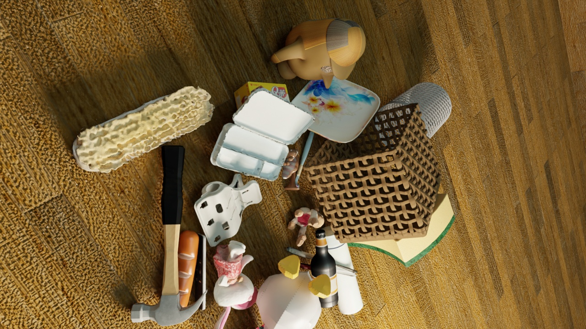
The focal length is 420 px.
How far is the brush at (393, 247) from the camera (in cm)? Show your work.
Edge pixels: (350, 246), (446, 194)
True size across the line of sight ≈ 27.8 cm
Size in pixels = √((446 − 350)² + (246 − 194)²) = 109 px
Depth = focal length × true size ÷ size in pixels = 420 × 27.8 ÷ 109 = 107.1 cm
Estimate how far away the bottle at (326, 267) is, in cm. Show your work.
Edge pixels: (320, 229), (325, 307)
True size across the line of sight ≈ 18.4 cm
Size in pixels = √((325 − 320)² + (307 − 229)²) = 78 px
Depth = focal length × true size ÷ size in pixels = 420 × 18.4 ÷ 78 = 99.1 cm
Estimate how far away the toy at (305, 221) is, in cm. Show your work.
Edge pixels: (296, 243), (323, 217)
True size across the line of sight ≈ 9.1 cm
Size in pixels = √((323 − 296)² + (243 − 217)²) = 37 px
Depth = focal length × true size ÷ size in pixels = 420 × 9.1 ÷ 37 = 103.3 cm
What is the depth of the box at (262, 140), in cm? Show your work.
Edge pixels: (283, 100), (237, 172)
True size across the line of sight ≈ 18.0 cm
Size in pixels = √((283 − 237)² + (172 − 100)²) = 85 px
Depth = focal length × true size ÷ size in pixels = 420 × 18.0 ÷ 85 = 88.9 cm
